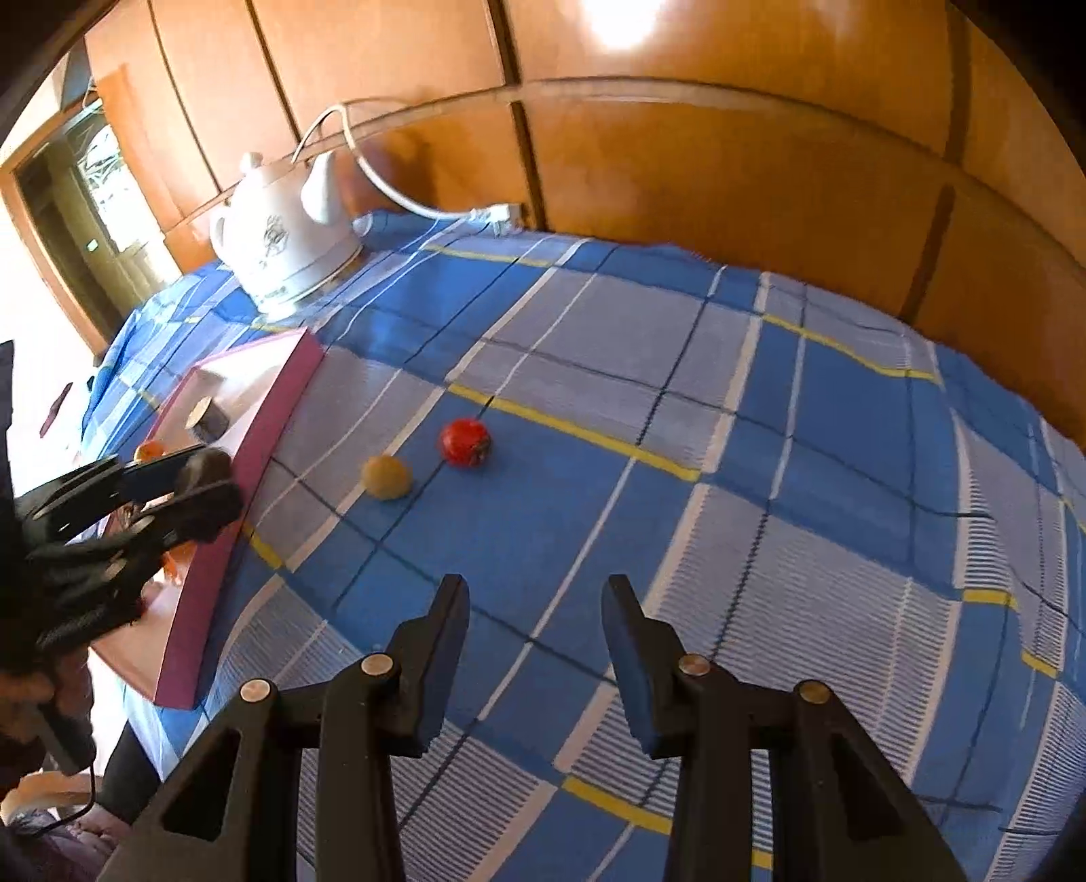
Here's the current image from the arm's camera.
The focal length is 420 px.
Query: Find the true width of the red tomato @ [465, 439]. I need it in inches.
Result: 1.1 inches.
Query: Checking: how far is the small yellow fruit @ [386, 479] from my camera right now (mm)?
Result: 214 millimetres.
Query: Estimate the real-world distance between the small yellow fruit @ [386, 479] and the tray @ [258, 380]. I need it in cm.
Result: 22.0 centimetres.
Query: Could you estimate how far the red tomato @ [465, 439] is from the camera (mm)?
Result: 217 millimetres.
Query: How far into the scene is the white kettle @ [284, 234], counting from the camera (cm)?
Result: 31.5 centimetres.
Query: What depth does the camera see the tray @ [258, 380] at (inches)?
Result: 12.4 inches.
